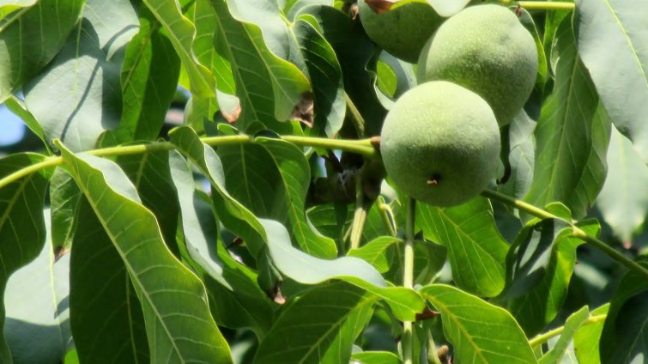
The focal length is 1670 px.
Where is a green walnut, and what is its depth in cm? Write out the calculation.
Location: (440, 144)
Edges: (420, 84), (462, 203)
Size in pixels = √((462 − 420)² + (203 − 84)²) = 126 px
Real size ≈ 4.6 cm
Distance = focal length × real size ÷ size in pixels = 1670 × 4.6 ÷ 126 = 61.0 cm
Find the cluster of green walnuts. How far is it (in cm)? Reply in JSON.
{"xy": [439, 49], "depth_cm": 64.4}
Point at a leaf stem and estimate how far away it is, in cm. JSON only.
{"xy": [642, 272], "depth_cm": 63.9}
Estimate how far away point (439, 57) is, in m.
0.643
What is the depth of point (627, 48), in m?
0.597
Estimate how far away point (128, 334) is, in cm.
61.1
